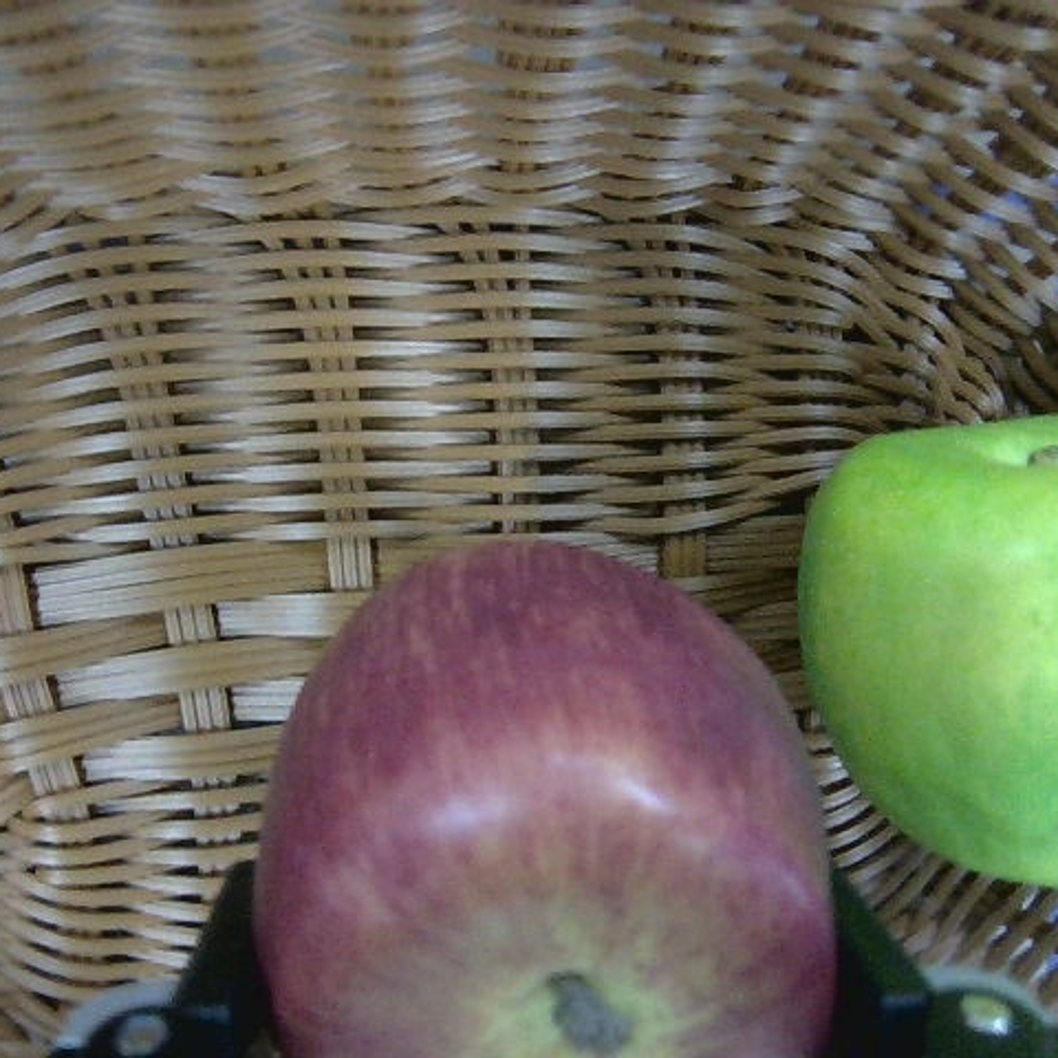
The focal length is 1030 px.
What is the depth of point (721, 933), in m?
0.12
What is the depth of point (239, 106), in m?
0.17
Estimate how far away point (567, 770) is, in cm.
11.5
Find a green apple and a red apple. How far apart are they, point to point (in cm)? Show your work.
Green apple: at (977, 563), depth ≈ 15.9 cm
Red apple: at (541, 843), depth ≈ 11.3 cm
Offset across the image ≈ 7.8 cm
Depth offset = 15.9 - 11.3 = 4.6 cm
Straight-line distance = √(offset across the image² + depth offset²) = √(7.8² + 4.6²) = 9.1 cm
